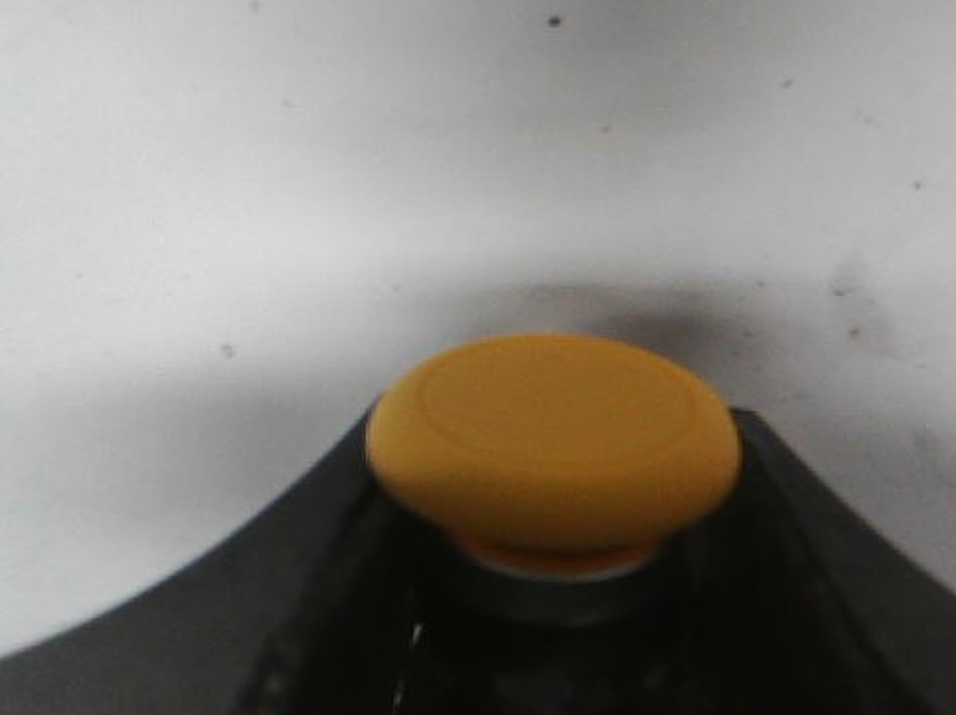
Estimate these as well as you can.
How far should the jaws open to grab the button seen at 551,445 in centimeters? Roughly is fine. 4
